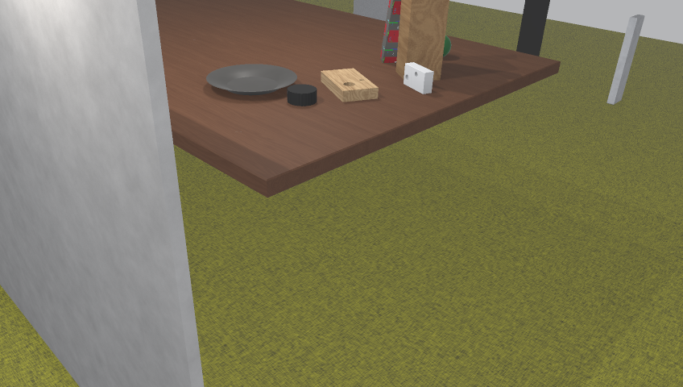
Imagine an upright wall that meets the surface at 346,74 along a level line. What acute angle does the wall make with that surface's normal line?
0°
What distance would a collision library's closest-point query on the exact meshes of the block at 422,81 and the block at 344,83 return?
0.089 meters
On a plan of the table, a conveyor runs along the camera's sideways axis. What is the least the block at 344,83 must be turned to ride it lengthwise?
70°
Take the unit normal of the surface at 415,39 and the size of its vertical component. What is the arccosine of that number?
90°
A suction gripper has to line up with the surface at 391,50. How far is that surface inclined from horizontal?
71°
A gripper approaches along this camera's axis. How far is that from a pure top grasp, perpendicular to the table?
61°
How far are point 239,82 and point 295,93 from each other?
0.168 meters
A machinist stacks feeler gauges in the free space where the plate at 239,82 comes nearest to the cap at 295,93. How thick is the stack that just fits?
0.013 meters
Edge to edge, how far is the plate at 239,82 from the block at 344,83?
0.054 meters
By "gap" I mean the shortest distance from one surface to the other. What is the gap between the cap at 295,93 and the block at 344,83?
0.045 meters
